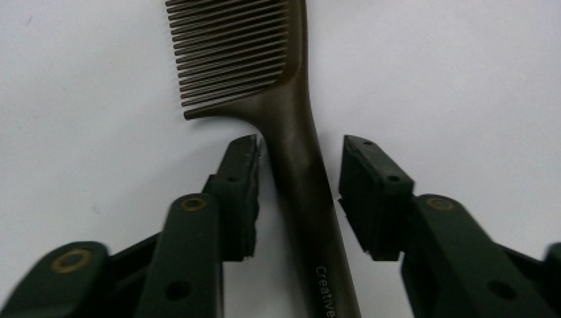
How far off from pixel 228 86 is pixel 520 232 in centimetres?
13.3

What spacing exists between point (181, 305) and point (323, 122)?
0.08 m

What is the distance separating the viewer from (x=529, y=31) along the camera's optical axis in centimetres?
11.7

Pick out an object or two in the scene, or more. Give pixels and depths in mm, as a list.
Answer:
- dark comb [291, 153]: 94 mm

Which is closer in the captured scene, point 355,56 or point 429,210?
point 429,210

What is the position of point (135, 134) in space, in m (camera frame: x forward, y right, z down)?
(0.107, -0.054, -0.009)

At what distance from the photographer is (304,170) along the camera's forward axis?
0.303 ft

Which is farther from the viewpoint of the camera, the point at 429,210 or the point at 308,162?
the point at 308,162

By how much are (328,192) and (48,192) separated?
0.10m

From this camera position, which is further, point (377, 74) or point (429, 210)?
point (377, 74)

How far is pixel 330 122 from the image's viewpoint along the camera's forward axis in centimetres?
11.2

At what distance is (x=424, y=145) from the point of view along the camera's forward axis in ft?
0.38

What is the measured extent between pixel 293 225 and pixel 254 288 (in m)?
0.04

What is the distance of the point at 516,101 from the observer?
0.385 feet

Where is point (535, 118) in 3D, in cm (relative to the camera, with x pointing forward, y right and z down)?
(11.8, 10.5, -1.7)

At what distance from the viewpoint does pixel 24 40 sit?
10.4 cm

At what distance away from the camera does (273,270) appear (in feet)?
0.37

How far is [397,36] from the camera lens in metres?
0.11
